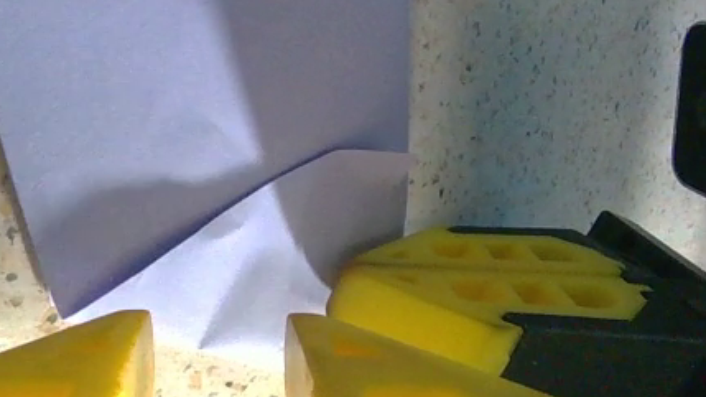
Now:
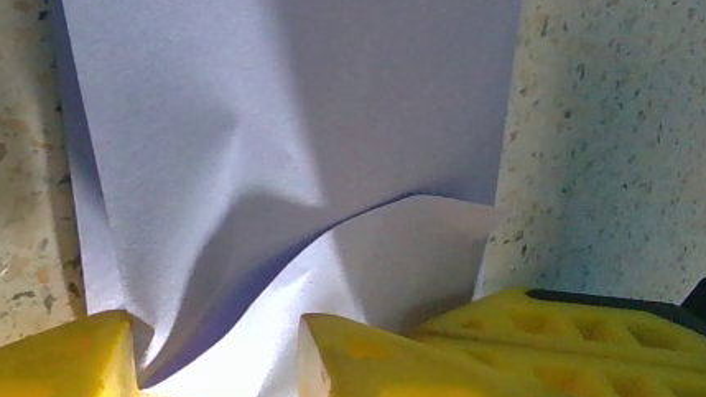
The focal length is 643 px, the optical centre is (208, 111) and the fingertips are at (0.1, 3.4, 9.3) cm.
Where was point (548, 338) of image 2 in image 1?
[464, 260]
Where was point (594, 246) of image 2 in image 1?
[506, 190]
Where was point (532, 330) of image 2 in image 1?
[450, 255]
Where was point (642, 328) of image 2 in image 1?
[546, 249]
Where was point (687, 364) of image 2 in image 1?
[580, 271]
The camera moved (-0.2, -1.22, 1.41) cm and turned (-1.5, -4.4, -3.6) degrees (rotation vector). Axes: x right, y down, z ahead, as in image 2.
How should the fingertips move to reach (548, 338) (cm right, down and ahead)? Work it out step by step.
Same point in image 1: (464, 260)
Lens distortion: small
With the camera's turn undone = (464, 260) rotated by (1.5, 4.4, 3.6) degrees = (512, 265)
Shift in y = 265 - 338 = -73 px
Pixels from centre = 265 - 111 = 154 px
Depth = (focal length * move down - pixels from centre * move ahead) / shift = (643 * (-1.22) - 154 * 1.41) / (-73) = (-784.46 - 217.14) / (-73) = -1001.6 / (-73) = 13.7 cm
Right of the camera = (x - centre x) * depth / focal length = (548 - 208) * 13.7 / 643 = 7.2 cm
Down from the camera = (y - centre y) * depth / focal length = (338 - 111) * 13.7 / 643 = 4.8 cm
From the fingertips = (right, down, depth) - fingertips = (7.2, 4.8, 13.7) - (0.1, 3.4, 9.3) = (7.1, 1.4, 4.4) cm
Would the fingertips close on that exact spot? no
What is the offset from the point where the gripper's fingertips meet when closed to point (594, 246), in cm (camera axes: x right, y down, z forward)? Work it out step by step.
Same point in image 1: (506, 190)
Lens distortion: small
With the camera's turn undone = (506, 190) rotated by (1.5, 4.4, 3.6) degrees = (562, 197)
Shift in y = 197 - 246 = -49 px
Pixels from centre = 197 - 111 = 86 px
Depth = (focal length * move down - pixels from centre * move ahead) / shift = (643 * (-1.22) - 86 * 1.41) / (-49) = (-784.46 - 121.26) / (-49) = -905.72 / (-49) = 18.5 cm
Right of the camera = (x - centre x) * depth / focal length = (594 - 208) * 18.5 / 643 = 11.1 cm
Down from the camera = (y - centre y) * depth / focal length = (246 - 111) * 18.5 / 643 = 3.9 cm
From the fingertips = (right, down, depth) - fingertips = (11.1, 3.9, 18.5) - (0.1, 3.4, 9.3) = (11.0, 0.5, 9.2) cm
Would the fingertips close on that exact spot? no
